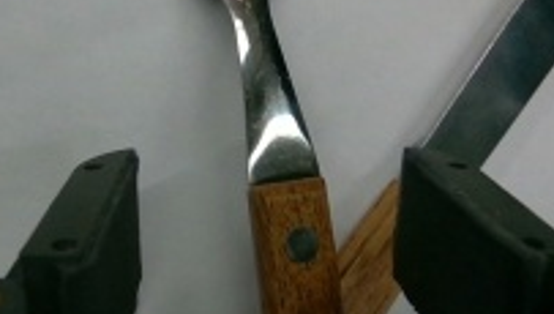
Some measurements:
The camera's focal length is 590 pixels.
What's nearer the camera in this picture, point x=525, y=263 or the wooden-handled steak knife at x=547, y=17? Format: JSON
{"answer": "point x=525, y=263"}
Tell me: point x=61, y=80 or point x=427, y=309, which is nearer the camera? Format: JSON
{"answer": "point x=427, y=309"}
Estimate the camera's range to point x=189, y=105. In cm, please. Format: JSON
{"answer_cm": 12.3}
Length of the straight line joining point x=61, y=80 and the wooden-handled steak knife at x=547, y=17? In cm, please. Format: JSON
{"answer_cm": 11.2}
